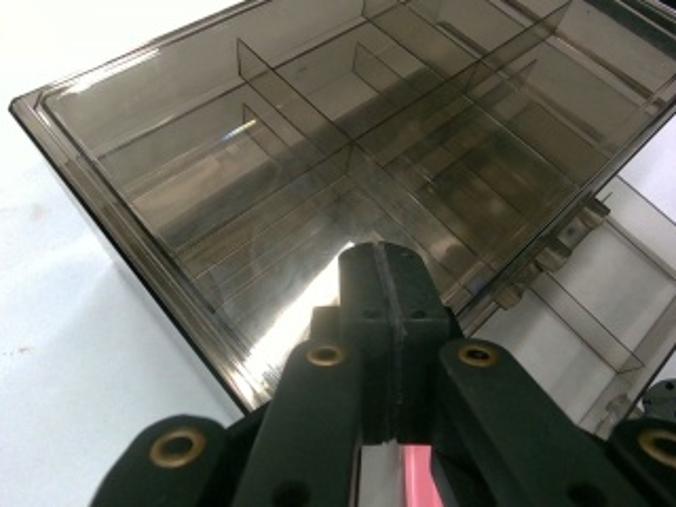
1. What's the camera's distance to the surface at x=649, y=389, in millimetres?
193 mm
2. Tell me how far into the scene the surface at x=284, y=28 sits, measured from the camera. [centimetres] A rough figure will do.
19 cm
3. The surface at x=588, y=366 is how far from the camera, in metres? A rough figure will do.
0.23 m
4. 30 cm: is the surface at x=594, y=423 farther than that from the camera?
no
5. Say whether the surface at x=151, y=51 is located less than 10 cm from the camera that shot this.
no
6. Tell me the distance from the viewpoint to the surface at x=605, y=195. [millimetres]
278 mm
